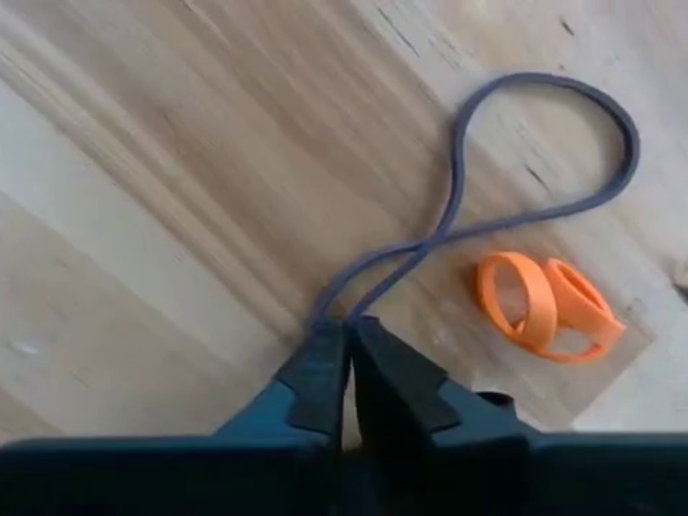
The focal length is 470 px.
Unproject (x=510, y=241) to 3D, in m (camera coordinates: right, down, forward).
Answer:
(0.040, -0.004, 0.117)

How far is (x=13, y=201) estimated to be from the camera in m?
0.089

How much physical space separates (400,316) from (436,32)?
0.064 m

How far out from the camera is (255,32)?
0.305ft

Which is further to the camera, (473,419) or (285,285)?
(285,285)

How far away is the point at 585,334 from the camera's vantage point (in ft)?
0.396

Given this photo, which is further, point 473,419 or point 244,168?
point 244,168

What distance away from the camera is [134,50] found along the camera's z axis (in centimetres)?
8.8

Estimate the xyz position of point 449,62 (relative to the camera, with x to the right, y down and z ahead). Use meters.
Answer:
(0.023, -0.043, 0.104)

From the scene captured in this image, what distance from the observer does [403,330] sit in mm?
115

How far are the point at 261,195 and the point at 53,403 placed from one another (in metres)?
0.066

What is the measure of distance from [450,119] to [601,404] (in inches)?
3.56

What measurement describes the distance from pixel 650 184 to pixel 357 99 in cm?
7.8

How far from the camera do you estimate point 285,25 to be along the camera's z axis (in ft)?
0.309

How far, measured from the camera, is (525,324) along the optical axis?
0.109 meters

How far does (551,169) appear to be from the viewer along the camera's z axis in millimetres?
115
